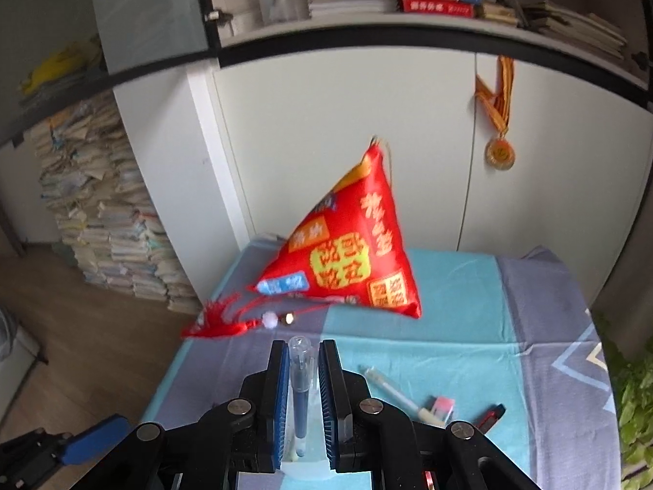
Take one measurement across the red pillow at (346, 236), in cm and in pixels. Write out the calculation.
True size ~ 15.9 cm
Opposite edges: (337, 301), (358, 164)
Size in the image = sqrt((358 - 337)**2 + (301 - 164)**2) = 139 px
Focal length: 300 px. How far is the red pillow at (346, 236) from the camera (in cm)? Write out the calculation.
Distance = focal length * true size / size in the image = 300 * 15.9 / 139 = 34.3 cm
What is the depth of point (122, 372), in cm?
95.6
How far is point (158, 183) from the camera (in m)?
0.676
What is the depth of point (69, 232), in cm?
114.9
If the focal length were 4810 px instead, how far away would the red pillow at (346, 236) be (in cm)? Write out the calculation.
Distance = focal length * true size / size in the image = 4810 * 15.9 / 139 = 550.2 cm
